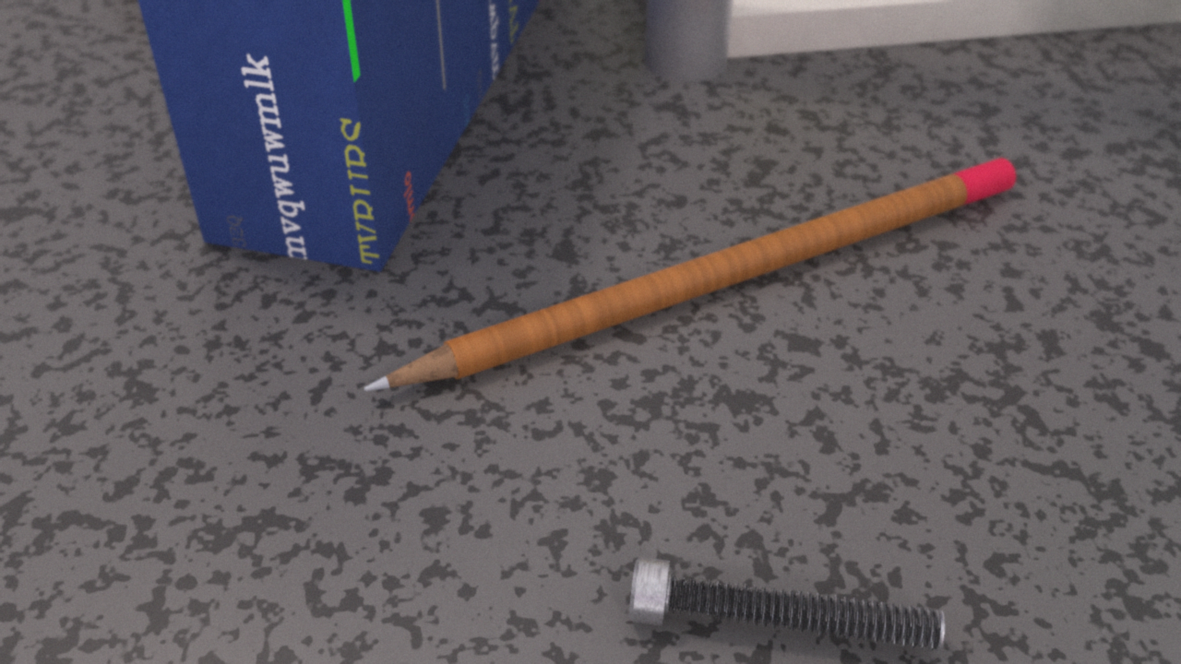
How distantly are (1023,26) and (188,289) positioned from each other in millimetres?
221

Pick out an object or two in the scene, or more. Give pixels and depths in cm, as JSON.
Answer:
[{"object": "bolt", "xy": [781, 608], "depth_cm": 16.1}]

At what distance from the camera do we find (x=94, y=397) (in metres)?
0.197

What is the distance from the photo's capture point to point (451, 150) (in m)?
0.254

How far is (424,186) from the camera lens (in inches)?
9.46

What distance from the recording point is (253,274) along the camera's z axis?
0.223 meters

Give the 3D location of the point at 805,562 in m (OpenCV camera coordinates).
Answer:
(0.033, 0.035, 0.174)

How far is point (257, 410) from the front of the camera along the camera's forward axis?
196 millimetres

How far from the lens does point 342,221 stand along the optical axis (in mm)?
216

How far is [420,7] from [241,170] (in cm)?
4.7

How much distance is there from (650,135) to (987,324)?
0.292 feet

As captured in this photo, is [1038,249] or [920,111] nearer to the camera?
[1038,249]

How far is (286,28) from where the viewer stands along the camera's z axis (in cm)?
19.0

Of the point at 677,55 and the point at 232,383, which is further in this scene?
the point at 677,55

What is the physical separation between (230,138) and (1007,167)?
0.523 ft

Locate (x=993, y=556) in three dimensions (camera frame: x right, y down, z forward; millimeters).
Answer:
(62, 35, 175)

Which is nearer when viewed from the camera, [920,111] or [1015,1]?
[920,111]

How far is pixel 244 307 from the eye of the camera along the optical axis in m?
0.216
